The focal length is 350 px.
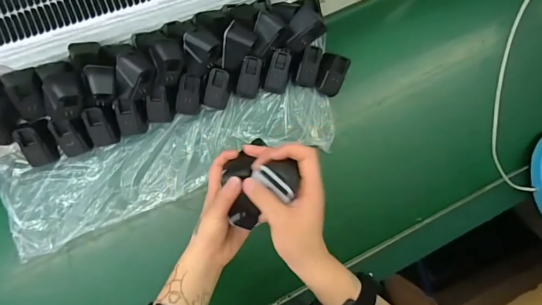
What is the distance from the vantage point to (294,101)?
0.597 meters

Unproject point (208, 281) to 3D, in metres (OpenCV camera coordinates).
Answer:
(-0.075, 0.155, 0.423)

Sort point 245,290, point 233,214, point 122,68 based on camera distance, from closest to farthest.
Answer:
point 233,214 < point 122,68 < point 245,290

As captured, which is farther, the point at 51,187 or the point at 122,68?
the point at 51,187

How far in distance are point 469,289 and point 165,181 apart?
927 millimetres

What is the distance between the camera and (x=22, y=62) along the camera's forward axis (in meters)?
0.516

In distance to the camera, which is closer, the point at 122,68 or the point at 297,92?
the point at 122,68

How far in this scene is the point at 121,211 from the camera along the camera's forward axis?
55.5cm

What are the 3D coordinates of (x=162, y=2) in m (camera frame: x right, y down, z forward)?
(-0.155, -0.214, 0.502)

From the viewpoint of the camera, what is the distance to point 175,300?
0.393 meters

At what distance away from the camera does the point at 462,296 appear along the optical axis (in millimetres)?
1022

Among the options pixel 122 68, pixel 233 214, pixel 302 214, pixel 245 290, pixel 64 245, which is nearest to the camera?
pixel 302 214

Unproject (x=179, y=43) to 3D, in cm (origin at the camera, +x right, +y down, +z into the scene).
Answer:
(-12.8, -15.2, 49.3)

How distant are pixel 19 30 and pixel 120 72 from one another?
148mm

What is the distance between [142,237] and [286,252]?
33.3cm

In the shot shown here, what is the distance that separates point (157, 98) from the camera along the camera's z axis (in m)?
0.537

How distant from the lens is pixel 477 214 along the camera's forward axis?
629 millimetres

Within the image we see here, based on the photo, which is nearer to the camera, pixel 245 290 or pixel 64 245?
pixel 64 245

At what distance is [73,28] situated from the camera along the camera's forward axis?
490mm

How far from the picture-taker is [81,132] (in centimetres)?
52.7

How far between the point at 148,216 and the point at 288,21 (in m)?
0.386

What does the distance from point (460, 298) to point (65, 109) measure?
1.100m

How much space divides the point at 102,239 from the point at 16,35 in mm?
320
